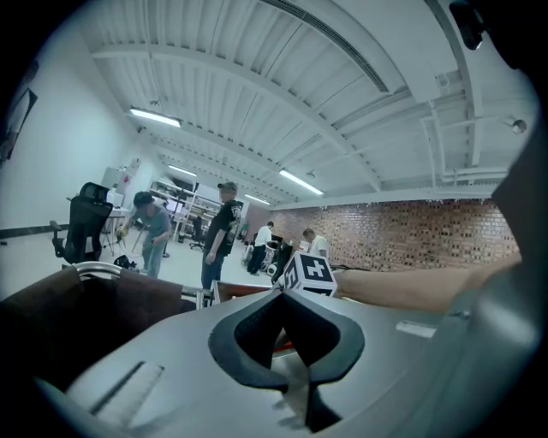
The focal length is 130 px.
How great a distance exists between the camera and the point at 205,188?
13.955 feet

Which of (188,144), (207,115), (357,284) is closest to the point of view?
(357,284)

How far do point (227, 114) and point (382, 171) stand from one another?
290.9cm

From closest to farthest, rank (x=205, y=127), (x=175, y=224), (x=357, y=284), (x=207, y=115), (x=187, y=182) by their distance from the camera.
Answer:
(x=357, y=284)
(x=207, y=115)
(x=205, y=127)
(x=175, y=224)
(x=187, y=182)

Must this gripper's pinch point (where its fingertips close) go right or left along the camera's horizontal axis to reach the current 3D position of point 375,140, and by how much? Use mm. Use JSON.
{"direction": "right", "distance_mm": 1400}

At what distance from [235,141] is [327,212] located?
2.812 meters

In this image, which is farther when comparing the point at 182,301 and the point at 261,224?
the point at 261,224

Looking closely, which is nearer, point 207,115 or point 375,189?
point 207,115

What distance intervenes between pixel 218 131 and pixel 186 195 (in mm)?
2936

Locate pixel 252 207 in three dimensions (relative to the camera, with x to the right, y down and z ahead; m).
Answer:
(-0.983, -0.502, 5.254)

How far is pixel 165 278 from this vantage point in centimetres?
160.5

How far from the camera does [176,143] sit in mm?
2836

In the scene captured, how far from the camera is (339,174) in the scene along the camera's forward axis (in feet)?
8.316

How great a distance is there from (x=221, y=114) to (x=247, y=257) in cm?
350.4

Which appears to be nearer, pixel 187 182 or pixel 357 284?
pixel 357 284

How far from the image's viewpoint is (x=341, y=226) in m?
2.859

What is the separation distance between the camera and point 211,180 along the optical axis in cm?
424.9

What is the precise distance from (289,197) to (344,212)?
6.828ft

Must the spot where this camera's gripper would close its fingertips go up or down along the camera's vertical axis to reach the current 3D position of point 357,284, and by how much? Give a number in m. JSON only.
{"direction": "down", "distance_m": 0.069}

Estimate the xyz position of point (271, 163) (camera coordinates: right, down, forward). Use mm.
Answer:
(-98, -1321, 2908)

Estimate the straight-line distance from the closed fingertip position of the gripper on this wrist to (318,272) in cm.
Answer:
11.2

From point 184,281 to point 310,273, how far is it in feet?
8.054

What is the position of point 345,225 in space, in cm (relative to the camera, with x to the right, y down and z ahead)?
(160.2, 13.5, 277.4)

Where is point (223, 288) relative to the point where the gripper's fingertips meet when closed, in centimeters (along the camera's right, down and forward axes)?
(-13.8, 11.6, 17.2)

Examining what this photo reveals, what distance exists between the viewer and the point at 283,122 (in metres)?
1.703

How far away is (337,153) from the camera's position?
6.449ft

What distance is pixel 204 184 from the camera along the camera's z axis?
4.187 meters
